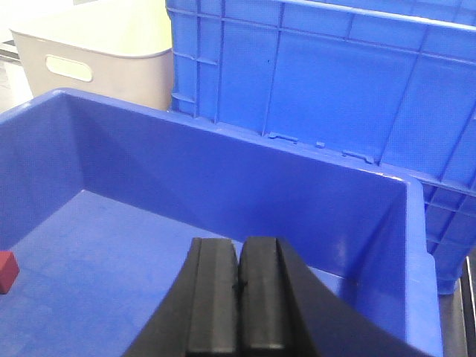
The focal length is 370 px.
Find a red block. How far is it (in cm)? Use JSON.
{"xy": [9, 267], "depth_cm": 43.4}
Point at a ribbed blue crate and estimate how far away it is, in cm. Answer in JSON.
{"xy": [375, 87], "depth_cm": 38.0}
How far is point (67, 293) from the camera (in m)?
0.44
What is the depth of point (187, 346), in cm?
6.9
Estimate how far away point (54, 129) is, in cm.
50.3
